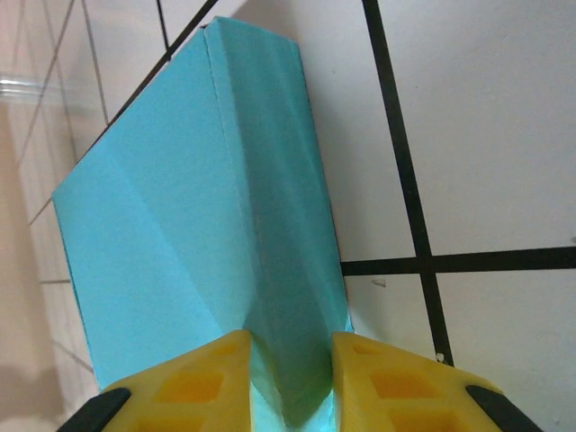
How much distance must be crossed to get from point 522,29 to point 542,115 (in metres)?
0.016

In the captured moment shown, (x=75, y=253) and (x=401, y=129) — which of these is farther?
(x=75, y=253)

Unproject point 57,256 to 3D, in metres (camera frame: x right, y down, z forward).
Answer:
(-0.290, 0.046, 0.444)

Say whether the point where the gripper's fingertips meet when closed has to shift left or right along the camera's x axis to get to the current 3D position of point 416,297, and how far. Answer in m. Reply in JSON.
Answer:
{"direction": "right", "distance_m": 0.029}

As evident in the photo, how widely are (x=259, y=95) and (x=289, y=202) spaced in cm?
2.7

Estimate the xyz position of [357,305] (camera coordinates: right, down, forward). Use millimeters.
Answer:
(19, 24, 99)

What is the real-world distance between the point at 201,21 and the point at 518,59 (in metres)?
0.114

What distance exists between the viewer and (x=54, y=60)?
31.4 centimetres

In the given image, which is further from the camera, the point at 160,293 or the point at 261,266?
the point at 160,293

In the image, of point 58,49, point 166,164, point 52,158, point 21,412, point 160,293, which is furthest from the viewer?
point 21,412

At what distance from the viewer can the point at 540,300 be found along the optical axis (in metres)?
0.066

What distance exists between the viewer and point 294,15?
0.100 m

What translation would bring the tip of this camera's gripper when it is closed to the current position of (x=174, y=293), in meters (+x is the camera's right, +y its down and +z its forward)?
(-0.040, -0.010, 0.025)

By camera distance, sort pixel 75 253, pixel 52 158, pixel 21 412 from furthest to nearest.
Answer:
pixel 21 412, pixel 52 158, pixel 75 253

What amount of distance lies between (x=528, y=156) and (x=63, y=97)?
357mm

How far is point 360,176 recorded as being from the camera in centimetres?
9.2

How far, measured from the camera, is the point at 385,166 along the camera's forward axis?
0.282ft

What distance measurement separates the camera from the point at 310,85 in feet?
0.327

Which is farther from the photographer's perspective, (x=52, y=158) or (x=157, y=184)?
(x=52, y=158)

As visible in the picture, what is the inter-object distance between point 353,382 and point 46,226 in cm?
53.3

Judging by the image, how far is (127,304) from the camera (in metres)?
0.158

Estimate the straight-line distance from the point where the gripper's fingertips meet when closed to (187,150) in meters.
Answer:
0.060

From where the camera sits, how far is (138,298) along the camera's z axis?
0.145 metres

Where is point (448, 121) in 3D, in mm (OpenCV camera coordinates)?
(34, -21, 74)

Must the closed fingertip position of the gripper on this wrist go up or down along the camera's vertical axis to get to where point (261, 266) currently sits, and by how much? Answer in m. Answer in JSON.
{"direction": "up", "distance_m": 0.024}

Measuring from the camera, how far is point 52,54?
1.032 feet

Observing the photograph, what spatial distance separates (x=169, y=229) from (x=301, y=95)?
0.057 meters
